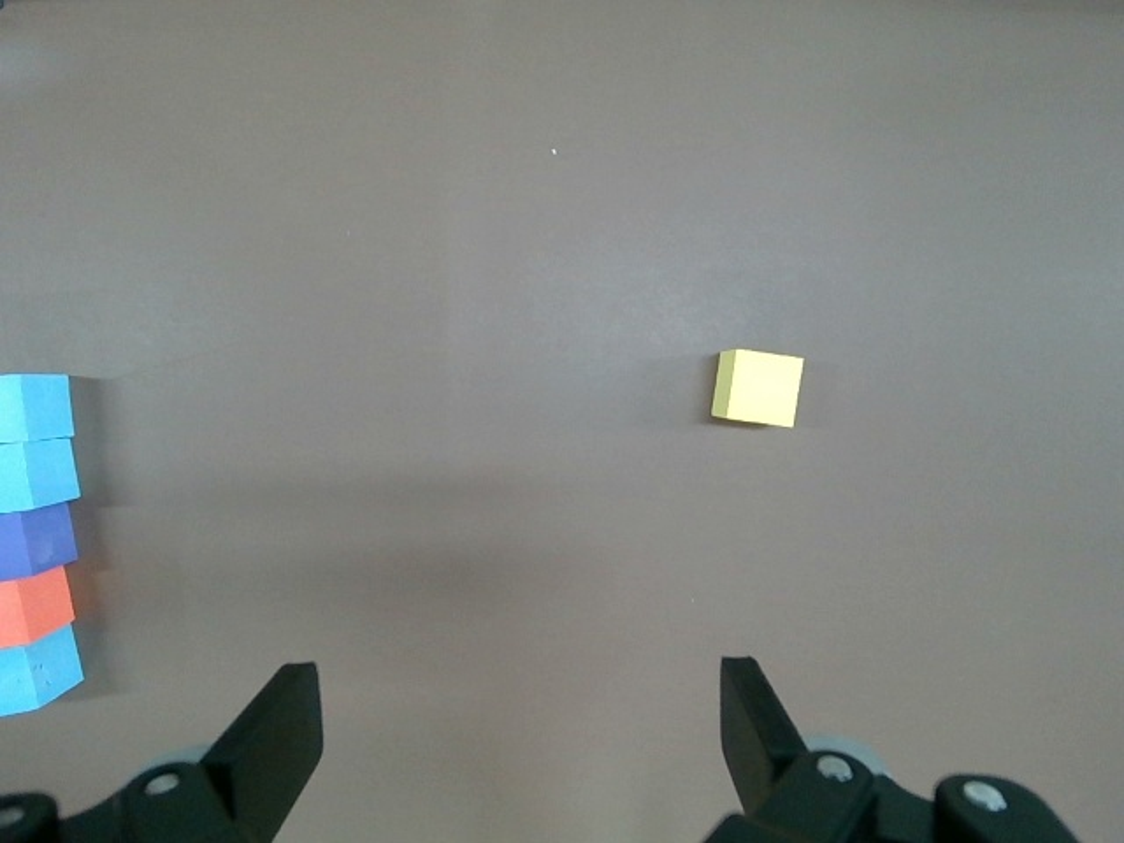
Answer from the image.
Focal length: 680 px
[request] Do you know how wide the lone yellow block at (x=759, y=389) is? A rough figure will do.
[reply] 7 centimeters.
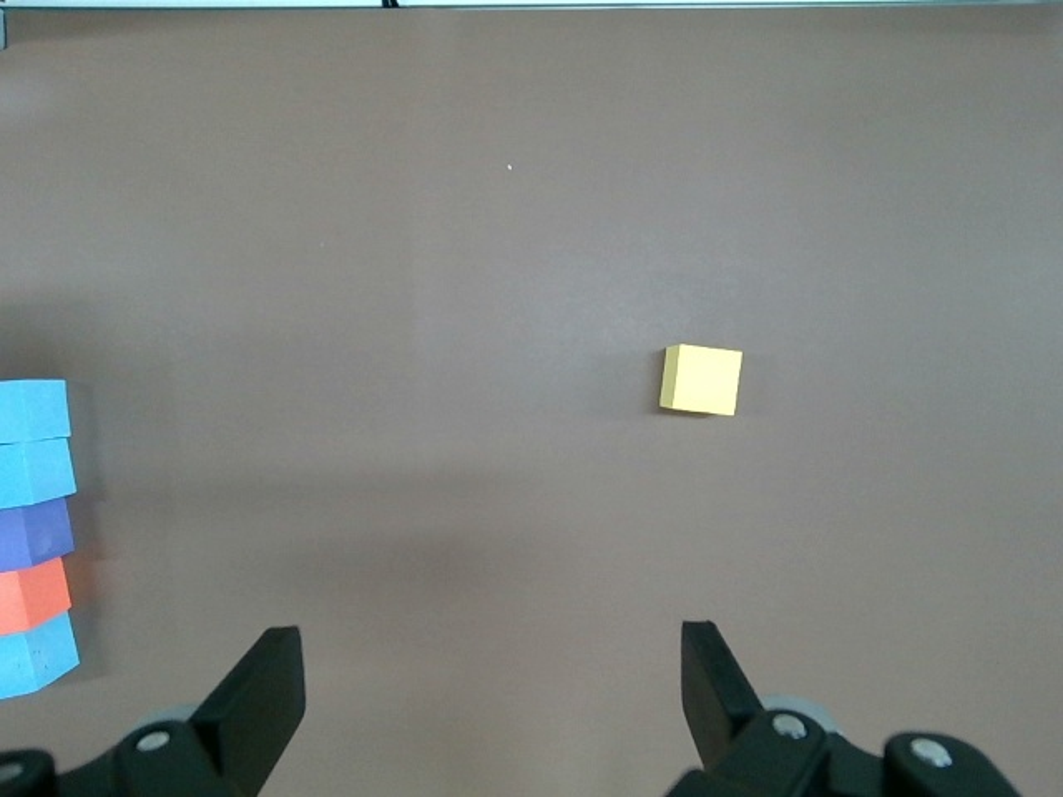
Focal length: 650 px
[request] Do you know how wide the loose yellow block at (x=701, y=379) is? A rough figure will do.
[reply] 8 centimeters.
